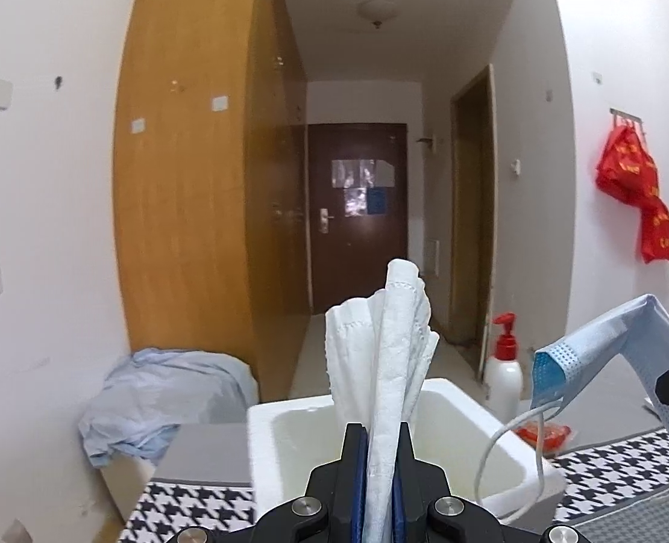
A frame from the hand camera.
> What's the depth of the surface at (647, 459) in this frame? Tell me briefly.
Its depth is about 32.9 centimeters.
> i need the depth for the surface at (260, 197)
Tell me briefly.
163.7 centimeters, roughly.
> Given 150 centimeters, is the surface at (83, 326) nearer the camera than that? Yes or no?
yes
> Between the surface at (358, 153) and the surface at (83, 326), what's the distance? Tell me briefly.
The distance is about 322.0 centimeters.
